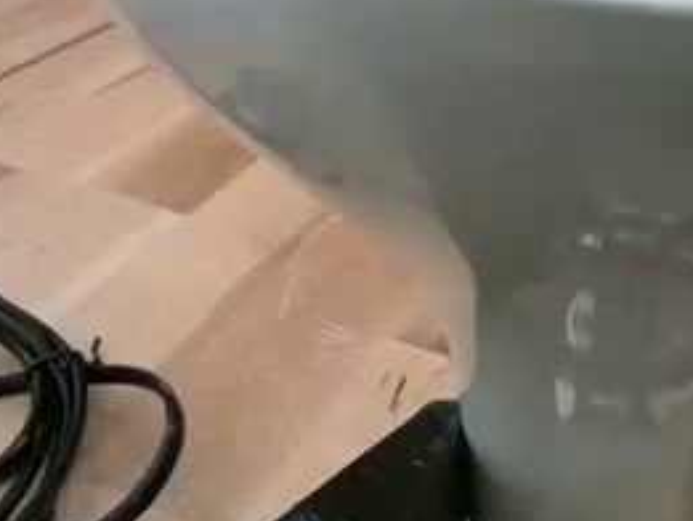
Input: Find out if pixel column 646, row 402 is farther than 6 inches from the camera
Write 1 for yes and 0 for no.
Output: 0
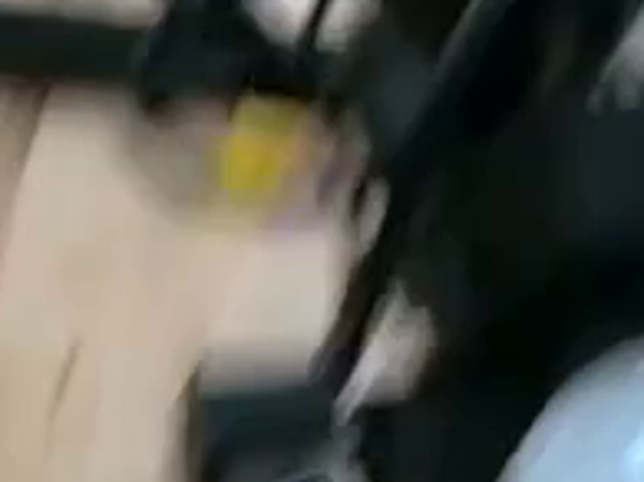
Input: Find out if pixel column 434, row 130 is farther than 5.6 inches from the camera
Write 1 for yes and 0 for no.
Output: 1
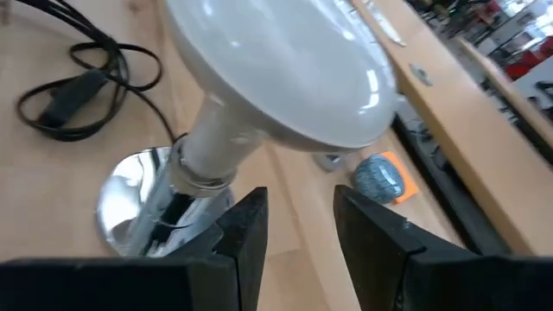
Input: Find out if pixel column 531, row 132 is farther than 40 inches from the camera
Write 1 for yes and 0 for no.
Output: 1
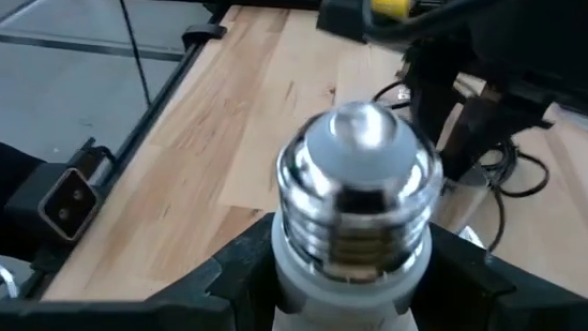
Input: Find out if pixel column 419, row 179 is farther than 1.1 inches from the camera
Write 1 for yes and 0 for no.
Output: 1
